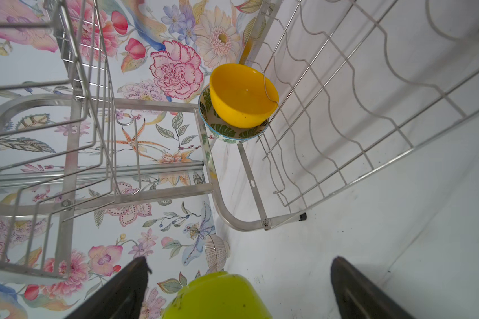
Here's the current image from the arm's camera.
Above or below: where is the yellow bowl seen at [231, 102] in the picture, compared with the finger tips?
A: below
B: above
B

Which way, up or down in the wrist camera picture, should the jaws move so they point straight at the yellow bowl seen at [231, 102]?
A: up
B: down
A

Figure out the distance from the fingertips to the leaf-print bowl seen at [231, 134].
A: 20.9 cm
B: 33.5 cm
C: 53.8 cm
A

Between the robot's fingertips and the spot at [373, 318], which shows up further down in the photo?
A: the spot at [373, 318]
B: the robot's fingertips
A

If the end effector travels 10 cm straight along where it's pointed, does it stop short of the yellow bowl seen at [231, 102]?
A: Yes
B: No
A

